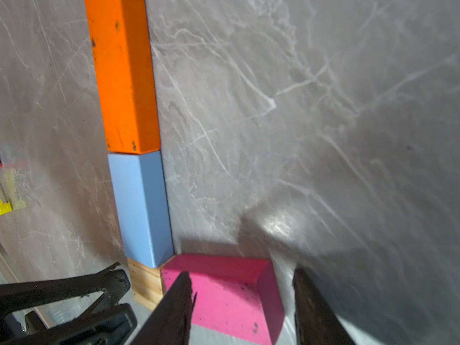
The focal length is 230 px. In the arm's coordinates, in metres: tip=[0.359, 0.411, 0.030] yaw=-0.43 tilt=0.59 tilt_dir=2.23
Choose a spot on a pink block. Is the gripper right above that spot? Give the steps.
Pink block: at (227, 293)
Spot straight below the gripper: (244, 283)
Offset right in the picture ≈ -0.008 m
Offset up in the picture ≈ -0.007 m
Picture right, in the arm's axes = (cos(yaw), sin(yaw)) = (cos(-0.43), sin(-0.43)) = (0.909, -0.417)
Picture up, in the arm's axes = (-sin(yaw), cos(yaw)) = (0.417, 0.909)
Move = offset right * picture right + offset up * picture up = -0.008 * (0.909, -0.417) + (-0.007) * (0.417, 0.909) = (-0.010, -0.003) m
New position = tip + move = (0.359, 0.411) + (-0.010, -0.003) = (0.349, 0.408) m
Distance to move = sqrt((-0.010)^2 + (-0.003)^2) = 0.010 m
Lined up (within 0.02 m)? 0.010 < 0.02, so yes
